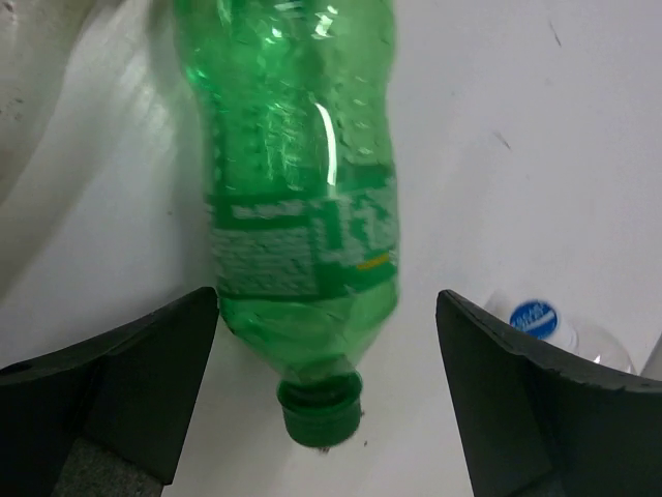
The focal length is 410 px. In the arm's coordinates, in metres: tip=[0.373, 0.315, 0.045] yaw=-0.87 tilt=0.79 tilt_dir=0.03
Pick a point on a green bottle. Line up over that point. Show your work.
Green bottle: at (288, 77)
Spot straight below the gripper: (324, 297)
Offset right in the picture ≈ -0.019 m
Offset up in the picture ≈ 0.072 m
Picture right, in the arm's axes = (cos(yaw), sin(yaw)) = (cos(-0.87), sin(-0.87)) = (0.645, -0.764)
Picture up, in the arm's axes = (-sin(yaw), cos(yaw)) = (0.764, 0.645)
Move = offset right × picture right + offset up × picture up = -0.019 × (0.645, -0.764) + 0.072 × (0.764, 0.645) = (0.043, 0.061) m
Goal = tip + move = (0.373, 0.315) + (0.043, 0.061) = (0.416, 0.376) m
Distance to move = √(0.043² + 0.061²) = 0.075 m
Lined up to begin with (within 0.02 m)? 0.075 ≥ 0.02, so no
